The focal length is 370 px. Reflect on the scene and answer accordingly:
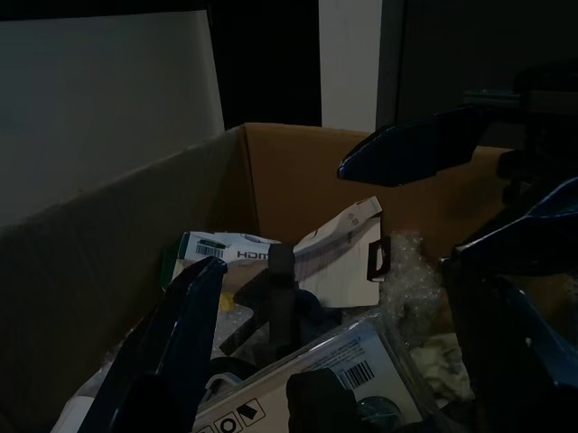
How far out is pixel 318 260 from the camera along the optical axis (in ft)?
1.095

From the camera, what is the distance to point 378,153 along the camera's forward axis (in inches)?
6.39

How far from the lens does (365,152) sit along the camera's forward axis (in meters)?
0.160

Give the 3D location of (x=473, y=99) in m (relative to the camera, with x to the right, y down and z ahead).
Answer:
(0.084, -0.057, 0.169)

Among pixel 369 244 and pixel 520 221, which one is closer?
pixel 520 221

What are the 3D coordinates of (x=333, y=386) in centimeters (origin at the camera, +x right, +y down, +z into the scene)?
(1.3, 5.7, 12.4)

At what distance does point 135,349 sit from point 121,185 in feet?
0.793

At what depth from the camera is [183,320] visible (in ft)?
0.253

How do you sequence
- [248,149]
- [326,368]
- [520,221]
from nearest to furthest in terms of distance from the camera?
[520,221] → [326,368] → [248,149]

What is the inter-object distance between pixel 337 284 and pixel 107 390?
0.256 metres

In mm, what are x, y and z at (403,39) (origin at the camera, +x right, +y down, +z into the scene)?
(231, -387, 765)

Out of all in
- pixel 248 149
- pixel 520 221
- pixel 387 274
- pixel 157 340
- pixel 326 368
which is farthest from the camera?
pixel 248 149

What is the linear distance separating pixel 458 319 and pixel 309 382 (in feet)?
0.188

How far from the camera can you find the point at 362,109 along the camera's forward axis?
0.794 metres

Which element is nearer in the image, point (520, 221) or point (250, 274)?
point (520, 221)

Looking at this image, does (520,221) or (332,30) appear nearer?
(520,221)

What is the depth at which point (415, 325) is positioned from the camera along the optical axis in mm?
248

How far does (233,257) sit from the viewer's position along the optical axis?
302 millimetres

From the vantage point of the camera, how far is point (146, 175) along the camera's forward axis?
0.992 feet

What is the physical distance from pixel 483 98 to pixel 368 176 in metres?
0.065

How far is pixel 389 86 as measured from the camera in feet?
2.585
